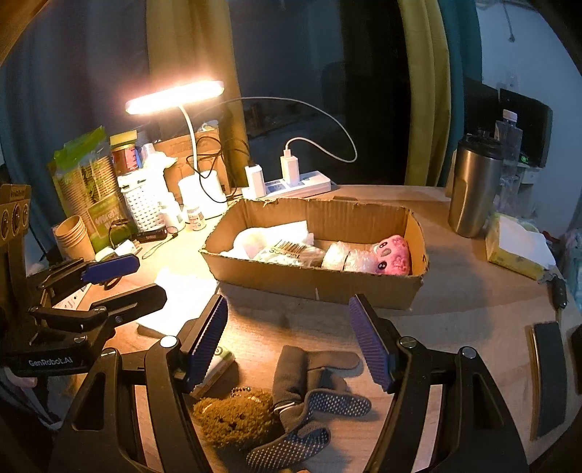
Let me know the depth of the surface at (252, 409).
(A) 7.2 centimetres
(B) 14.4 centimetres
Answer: B
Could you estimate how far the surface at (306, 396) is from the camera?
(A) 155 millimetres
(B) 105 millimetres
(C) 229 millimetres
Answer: A
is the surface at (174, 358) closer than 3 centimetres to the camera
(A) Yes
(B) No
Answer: B
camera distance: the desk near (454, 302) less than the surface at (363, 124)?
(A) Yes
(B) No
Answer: A
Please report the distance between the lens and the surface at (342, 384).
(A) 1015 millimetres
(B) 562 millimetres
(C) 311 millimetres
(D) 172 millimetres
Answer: D
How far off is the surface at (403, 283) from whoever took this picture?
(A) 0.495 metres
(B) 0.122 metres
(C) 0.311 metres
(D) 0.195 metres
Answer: D
